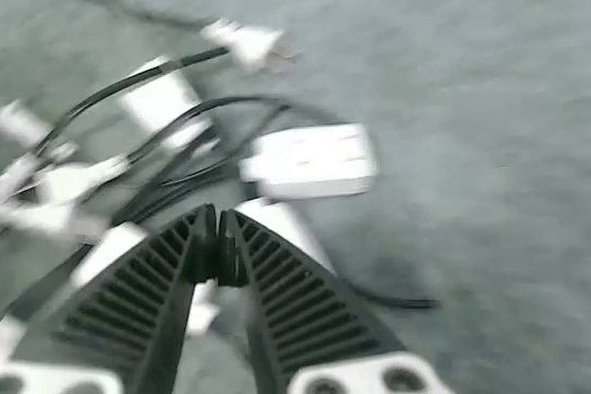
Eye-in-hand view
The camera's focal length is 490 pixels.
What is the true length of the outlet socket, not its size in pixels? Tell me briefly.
69 mm or so.
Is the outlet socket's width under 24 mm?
nope
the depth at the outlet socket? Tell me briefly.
Approximately 227 mm.
